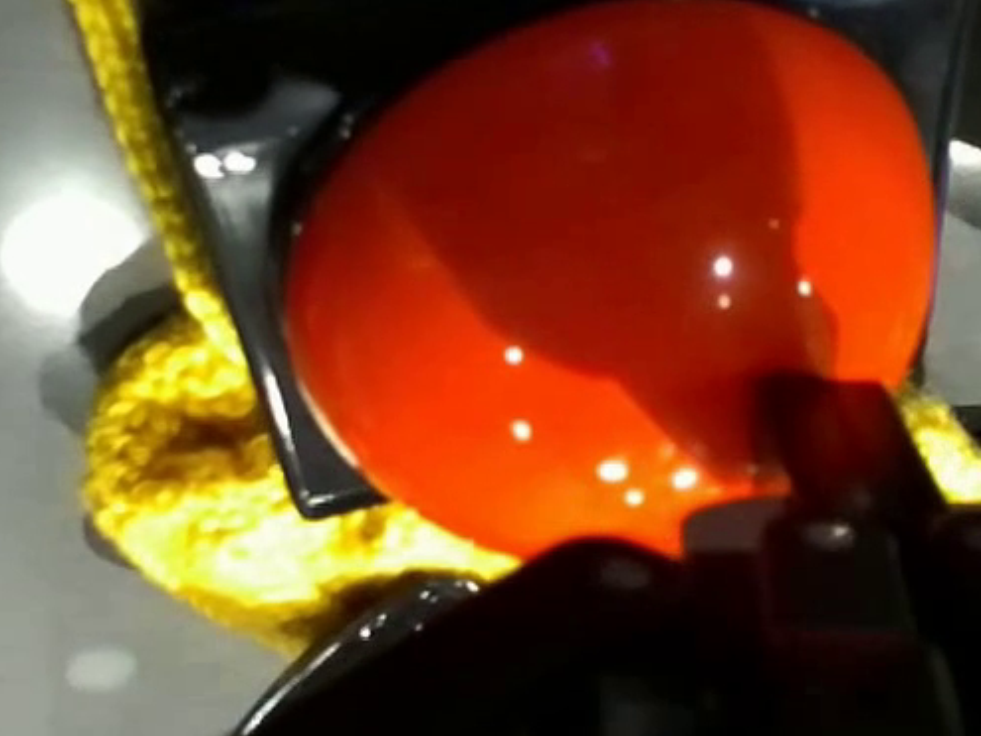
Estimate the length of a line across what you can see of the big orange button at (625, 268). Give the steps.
True span: about 8.5 cm
Endpoints: (336, 437), (905, 106)
Span in the image = sqrt((905 - 336)^2 + (437 - 106)^2) = 658 px
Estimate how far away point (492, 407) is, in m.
0.174
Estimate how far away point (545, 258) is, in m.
0.167
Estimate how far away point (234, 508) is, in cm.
27.3
